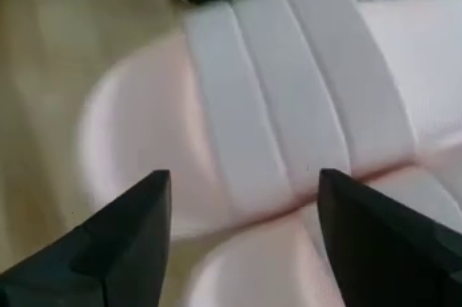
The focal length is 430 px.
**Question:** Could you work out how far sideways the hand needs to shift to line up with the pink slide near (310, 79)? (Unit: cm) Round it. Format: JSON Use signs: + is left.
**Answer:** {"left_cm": -3}

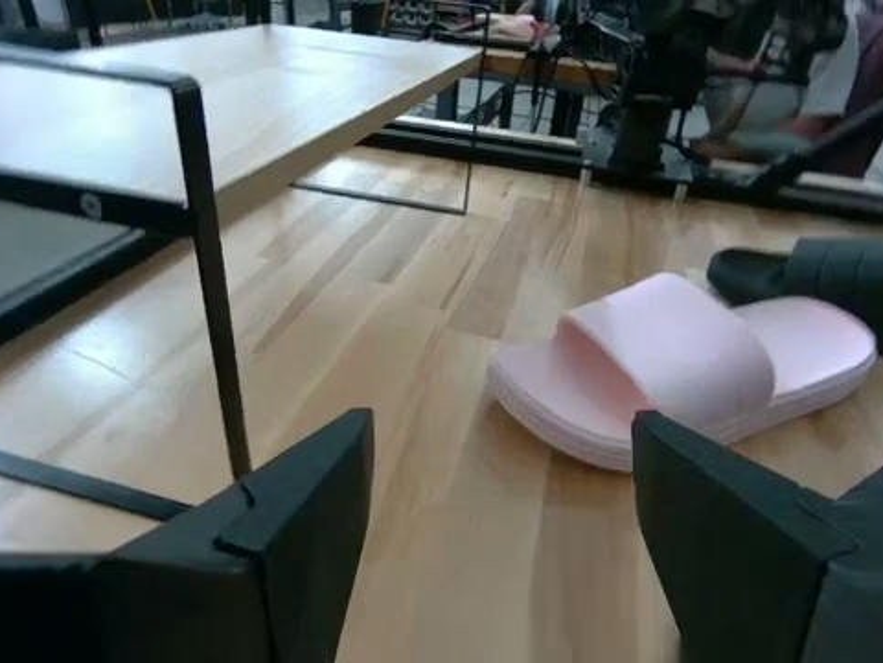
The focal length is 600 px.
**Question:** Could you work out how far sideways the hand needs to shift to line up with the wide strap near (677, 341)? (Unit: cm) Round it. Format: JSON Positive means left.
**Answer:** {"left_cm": -10}

